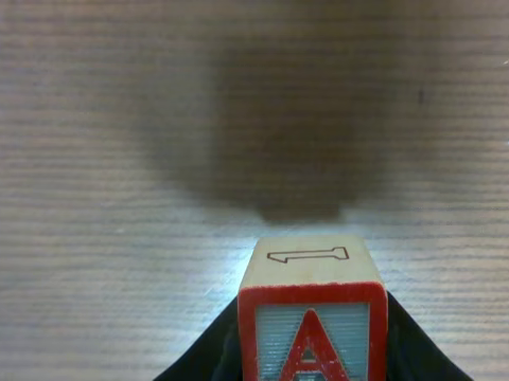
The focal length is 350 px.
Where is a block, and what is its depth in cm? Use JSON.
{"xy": [312, 294], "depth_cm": 6.8}
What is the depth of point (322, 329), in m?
0.069
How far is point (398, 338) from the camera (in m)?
0.072
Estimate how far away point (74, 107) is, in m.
0.114
